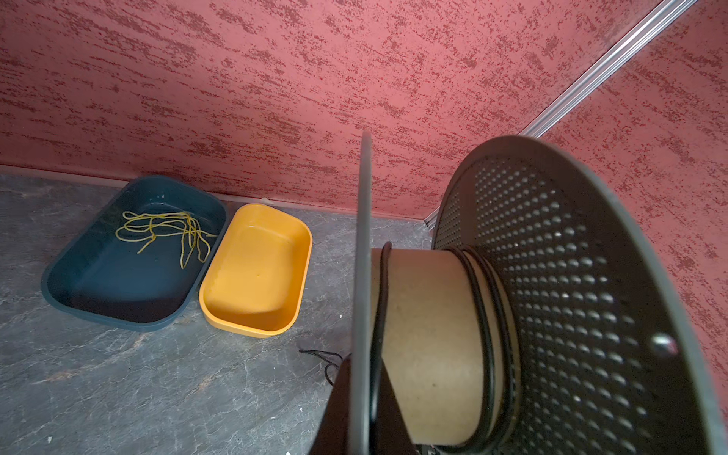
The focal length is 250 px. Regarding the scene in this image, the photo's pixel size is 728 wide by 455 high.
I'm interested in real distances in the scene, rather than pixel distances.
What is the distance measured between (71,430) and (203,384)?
138 mm

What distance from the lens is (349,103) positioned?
1.658 feet

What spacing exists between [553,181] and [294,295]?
48.2 cm

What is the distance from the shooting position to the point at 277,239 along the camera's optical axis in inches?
23.49

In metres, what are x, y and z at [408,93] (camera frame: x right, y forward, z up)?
(0.096, 0.523, 0.253)

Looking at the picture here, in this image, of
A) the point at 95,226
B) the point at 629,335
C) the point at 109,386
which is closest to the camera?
the point at 629,335

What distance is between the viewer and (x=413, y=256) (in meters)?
0.13

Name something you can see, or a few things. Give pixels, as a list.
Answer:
- blue tray [118, 319]
- thin black cable [484, 330]

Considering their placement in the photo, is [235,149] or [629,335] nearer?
[629,335]

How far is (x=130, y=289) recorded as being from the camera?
1.334ft

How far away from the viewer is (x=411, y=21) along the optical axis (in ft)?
1.36

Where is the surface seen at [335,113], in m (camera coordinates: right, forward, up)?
(-0.051, 0.516, 0.210)

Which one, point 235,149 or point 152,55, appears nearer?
point 152,55

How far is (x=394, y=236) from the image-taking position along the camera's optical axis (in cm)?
83.7

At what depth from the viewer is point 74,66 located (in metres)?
0.35

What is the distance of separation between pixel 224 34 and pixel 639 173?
854 millimetres

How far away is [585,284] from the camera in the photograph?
0.256 feet

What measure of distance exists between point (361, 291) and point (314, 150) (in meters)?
0.54
